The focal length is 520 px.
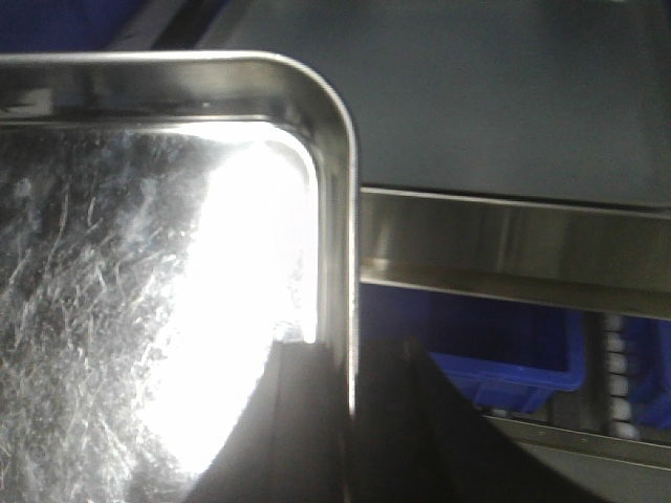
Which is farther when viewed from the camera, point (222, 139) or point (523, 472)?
point (222, 139)

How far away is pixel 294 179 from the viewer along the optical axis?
16.3 centimetres

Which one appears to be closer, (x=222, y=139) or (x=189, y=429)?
(x=189, y=429)

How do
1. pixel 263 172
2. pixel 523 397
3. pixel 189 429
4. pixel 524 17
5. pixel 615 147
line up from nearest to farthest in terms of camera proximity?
pixel 189 429 → pixel 263 172 → pixel 615 147 → pixel 524 17 → pixel 523 397

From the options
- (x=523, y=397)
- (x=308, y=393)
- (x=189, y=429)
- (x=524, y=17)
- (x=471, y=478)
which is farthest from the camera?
(x=523, y=397)

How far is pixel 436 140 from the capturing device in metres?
0.33

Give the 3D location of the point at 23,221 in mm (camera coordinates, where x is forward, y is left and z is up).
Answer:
(169, 100, 4)

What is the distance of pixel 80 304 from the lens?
0.515 feet

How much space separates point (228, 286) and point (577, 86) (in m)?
0.33

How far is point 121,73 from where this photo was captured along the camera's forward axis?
0.16m

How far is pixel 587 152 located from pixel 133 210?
0.925ft

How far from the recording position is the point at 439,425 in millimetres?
78

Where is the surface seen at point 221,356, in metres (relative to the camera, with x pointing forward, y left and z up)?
(0.147, 0.032, -0.035)

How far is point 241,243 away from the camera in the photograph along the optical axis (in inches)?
6.24

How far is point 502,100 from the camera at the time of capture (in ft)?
1.23

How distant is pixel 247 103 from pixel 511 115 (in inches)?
9.80

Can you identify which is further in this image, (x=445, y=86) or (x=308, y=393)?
(x=445, y=86)

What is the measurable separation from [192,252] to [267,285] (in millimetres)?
27

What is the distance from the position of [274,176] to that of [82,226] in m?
0.06

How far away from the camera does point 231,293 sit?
153 mm

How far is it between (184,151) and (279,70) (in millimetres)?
45

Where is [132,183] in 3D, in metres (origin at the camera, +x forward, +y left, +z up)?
(0.169, 0.065, 0.016)

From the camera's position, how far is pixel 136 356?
15.0 cm
